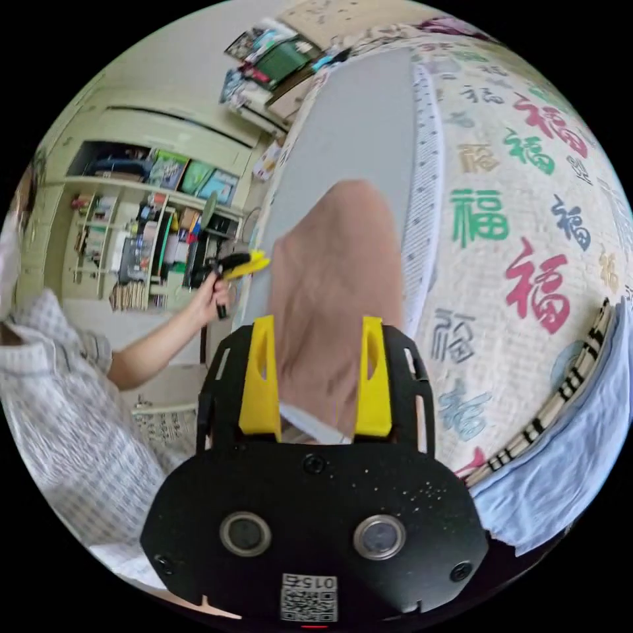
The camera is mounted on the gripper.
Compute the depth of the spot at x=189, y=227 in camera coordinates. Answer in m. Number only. 1.945
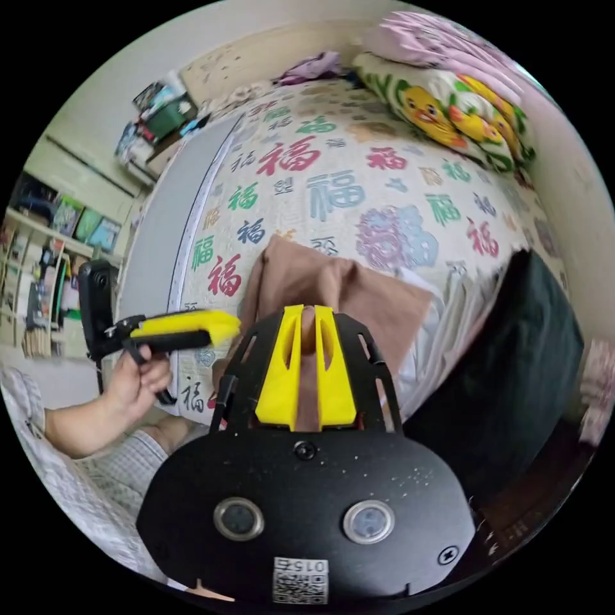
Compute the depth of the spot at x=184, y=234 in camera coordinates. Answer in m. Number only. 0.618
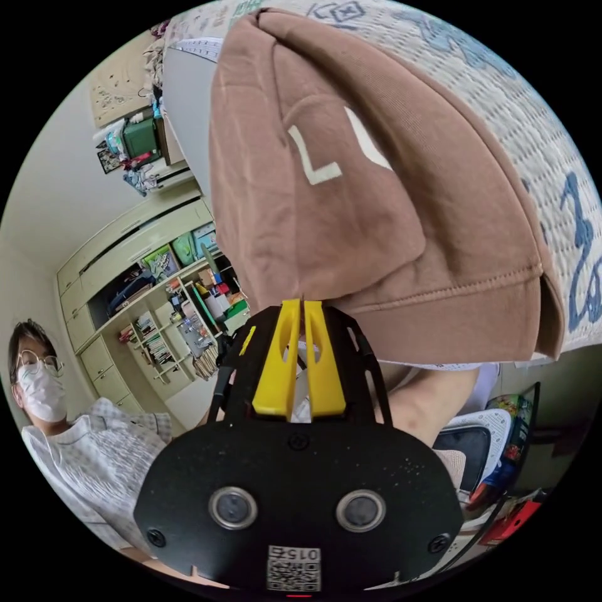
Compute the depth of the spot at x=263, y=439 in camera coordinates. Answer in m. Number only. 0.045
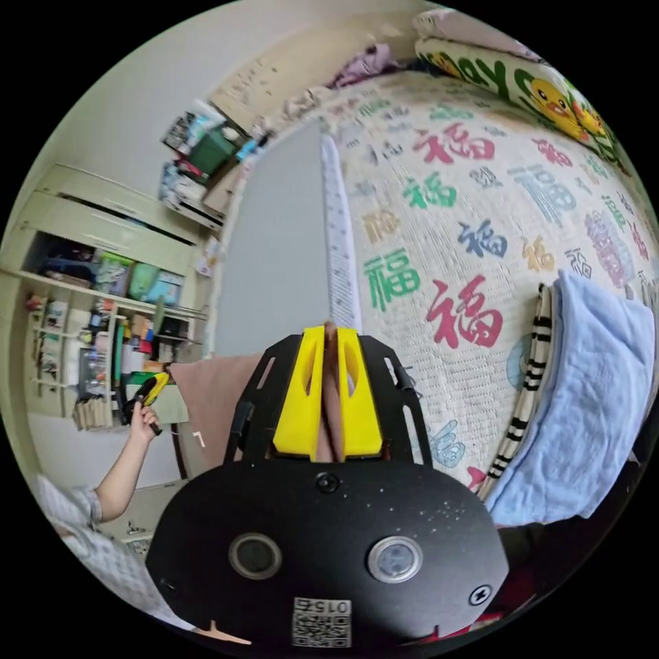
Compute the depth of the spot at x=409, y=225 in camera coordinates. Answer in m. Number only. 0.382
